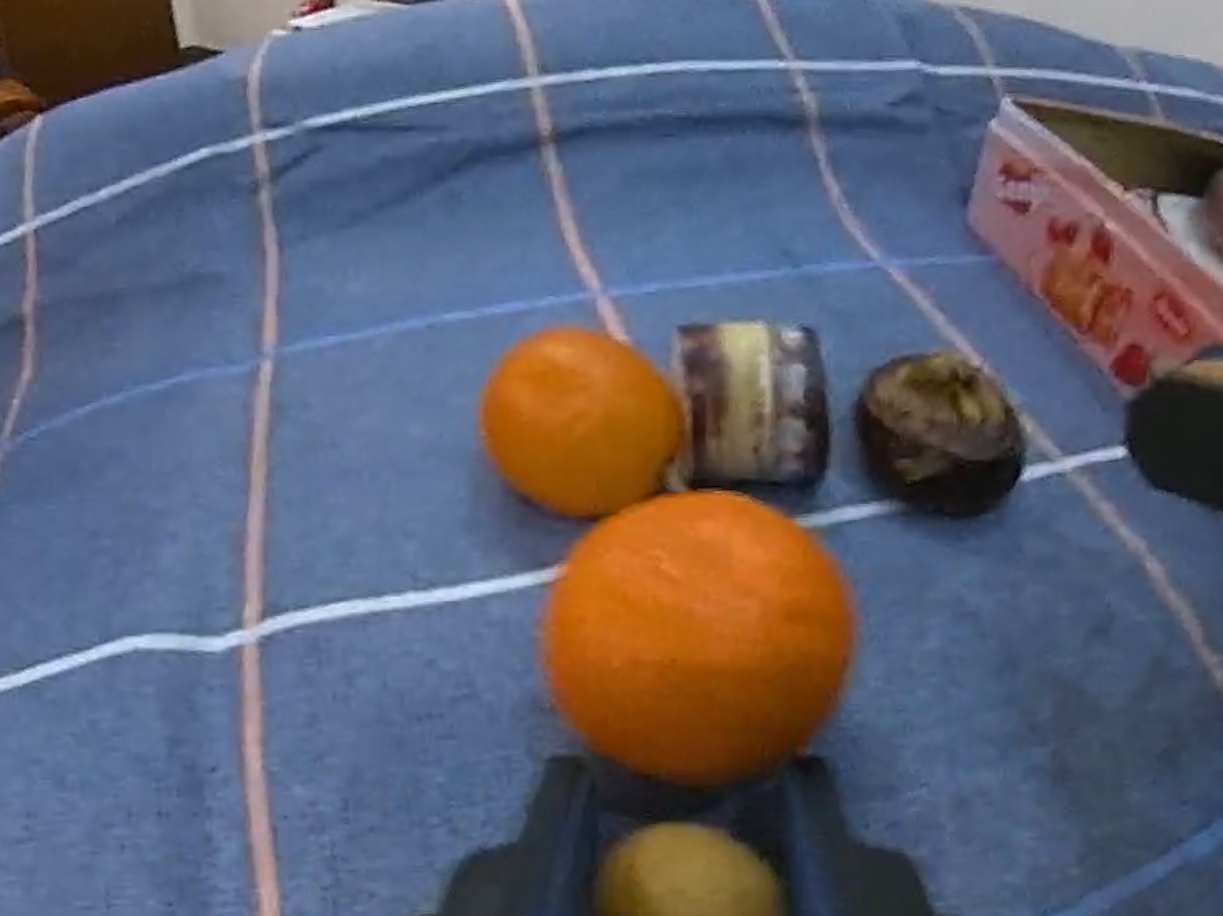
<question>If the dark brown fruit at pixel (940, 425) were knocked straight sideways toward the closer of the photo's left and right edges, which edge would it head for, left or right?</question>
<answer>right</answer>
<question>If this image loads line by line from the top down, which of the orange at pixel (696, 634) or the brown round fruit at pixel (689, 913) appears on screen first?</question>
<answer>the orange</answer>
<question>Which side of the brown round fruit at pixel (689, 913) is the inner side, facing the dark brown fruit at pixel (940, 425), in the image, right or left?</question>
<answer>right</answer>
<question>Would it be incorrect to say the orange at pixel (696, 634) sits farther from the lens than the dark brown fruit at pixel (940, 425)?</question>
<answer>yes</answer>
